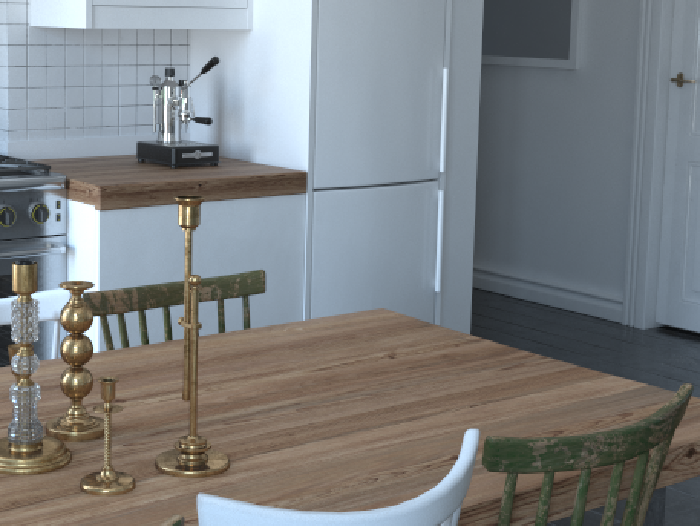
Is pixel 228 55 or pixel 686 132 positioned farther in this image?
pixel 686 132

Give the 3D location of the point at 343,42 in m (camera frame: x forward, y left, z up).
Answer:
(4.39, 0.02, 0.72)

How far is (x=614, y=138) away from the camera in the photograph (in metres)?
6.28

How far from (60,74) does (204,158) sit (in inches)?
23.3

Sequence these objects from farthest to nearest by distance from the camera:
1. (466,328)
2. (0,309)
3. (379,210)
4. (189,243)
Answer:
(466,328) > (379,210) > (0,309) > (189,243)

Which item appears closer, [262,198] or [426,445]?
[426,445]

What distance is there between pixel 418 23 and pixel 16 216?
1548mm

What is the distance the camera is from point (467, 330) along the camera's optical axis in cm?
512

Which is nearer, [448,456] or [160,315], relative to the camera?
[448,456]

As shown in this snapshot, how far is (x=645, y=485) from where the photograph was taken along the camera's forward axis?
6.97ft

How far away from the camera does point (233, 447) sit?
2.15m

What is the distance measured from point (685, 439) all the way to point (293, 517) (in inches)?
36.2

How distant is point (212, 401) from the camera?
2.39 m

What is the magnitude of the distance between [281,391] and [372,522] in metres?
0.86

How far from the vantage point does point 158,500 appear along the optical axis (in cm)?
190

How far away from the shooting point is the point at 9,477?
1966 millimetres

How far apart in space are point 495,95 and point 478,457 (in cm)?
484

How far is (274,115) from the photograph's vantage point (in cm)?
451

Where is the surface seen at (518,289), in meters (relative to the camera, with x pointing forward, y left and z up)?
(6.80, -0.83, -0.13)

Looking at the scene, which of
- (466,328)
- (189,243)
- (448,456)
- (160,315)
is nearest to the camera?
(189,243)

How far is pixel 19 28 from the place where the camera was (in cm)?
440

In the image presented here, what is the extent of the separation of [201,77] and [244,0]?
0.41 metres

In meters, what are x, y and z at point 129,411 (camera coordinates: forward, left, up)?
(2.31, 0.38, -0.25)
